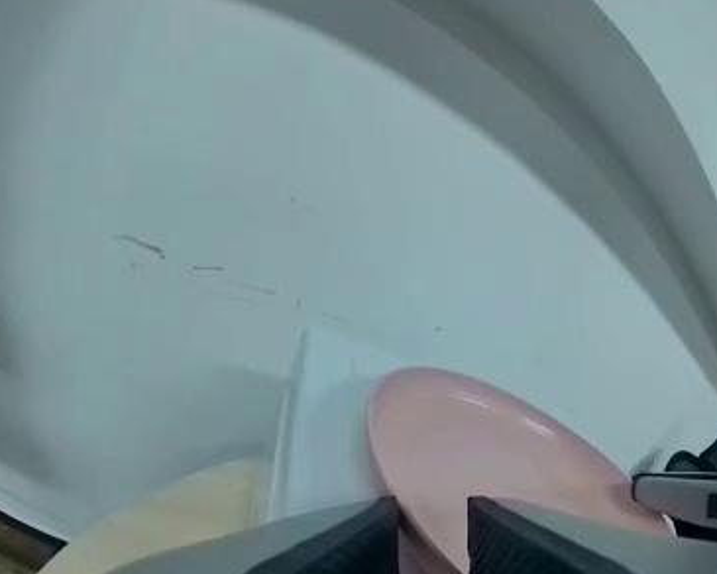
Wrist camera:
I need to know which of point <511, 185> and point <598, 409> is farther from the camera. Answer in a sentence.

The farther one is point <598, 409>.

Would point <468, 270> be more than 90 centimeters from the camera in this shot?

no

Looking at this photo, is point <611, 319> or point <281, 144> farther from where the picture was taken? Answer in a sentence.

My answer is point <611, 319>.

In three-dimensional space, how far apart are point <468, 270> and point <682, 234>? Measure in centimetres. Tell me briefly.

Around 55.0 centimeters.

How far do you reckon point <635, 221> is from point <598, 409>? Measure in centimetres. Tell me briefly.

Around 50.6 centimeters.

